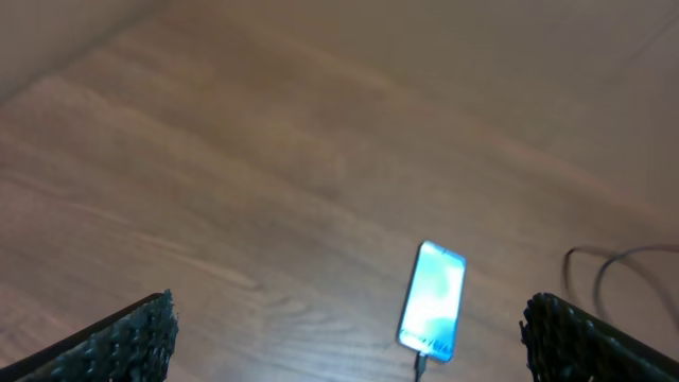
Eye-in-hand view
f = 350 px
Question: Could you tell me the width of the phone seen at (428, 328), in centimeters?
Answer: About 7.7 centimeters.

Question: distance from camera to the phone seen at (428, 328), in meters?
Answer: About 0.458 meters.

